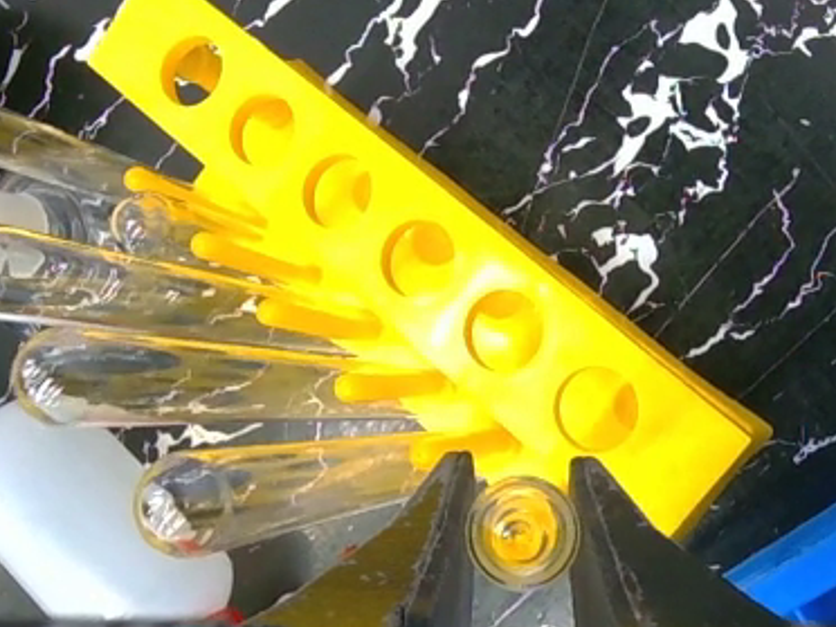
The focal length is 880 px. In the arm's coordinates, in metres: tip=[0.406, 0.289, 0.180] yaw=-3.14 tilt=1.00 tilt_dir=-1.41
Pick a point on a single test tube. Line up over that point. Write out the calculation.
Single test tube: pixel (522, 535)
Going straight down, the gripper lands at: (519, 474)
Error right in the picture ≈ 0.005 m
Error up in the picture ≈ -0.009 m
Picture right, in the arm's axes = (cos(yaw), sin(yaw)) = (cos(-3.14), sin(-3.14)) = (-1.000, -0.002)
Picture up, in the arm's axes = (-sin(yaw), cos(yaw)) = (0.002, -1.000)
Move = error right × picture right + error up × picture up = 0.005 × (-1.000, -0.002) + (-0.009) × (0.002, -1.000) = (-0.005, 0.009) m
Goal = tip + move = (0.406, 0.289) + (-0.005, 0.009) = (0.401, 0.298) m
Length of the move = √((-0.005)² + 0.009²) = 0.010 m
Lined up already (within 0.02 m)? 0.010 < 0.02, so yes
